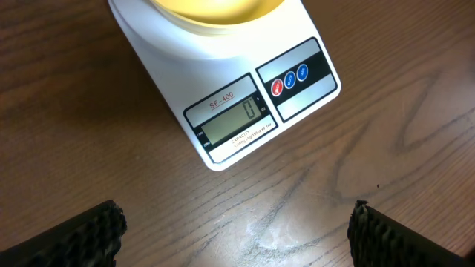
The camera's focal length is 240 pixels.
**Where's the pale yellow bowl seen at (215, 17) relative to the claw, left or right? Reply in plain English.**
Left, as far as I can tell.

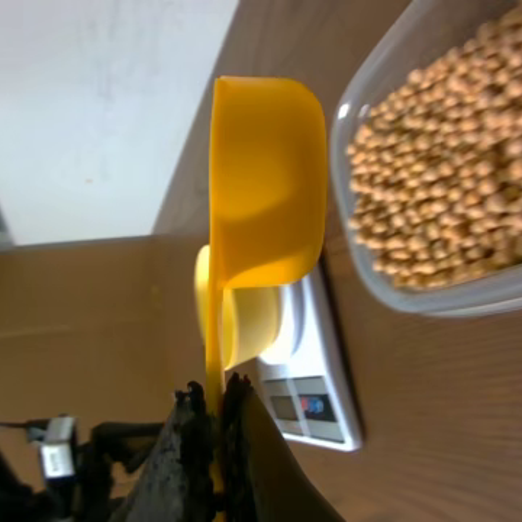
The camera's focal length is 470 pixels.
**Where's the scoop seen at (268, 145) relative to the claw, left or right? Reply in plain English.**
Right, as far as I can tell.

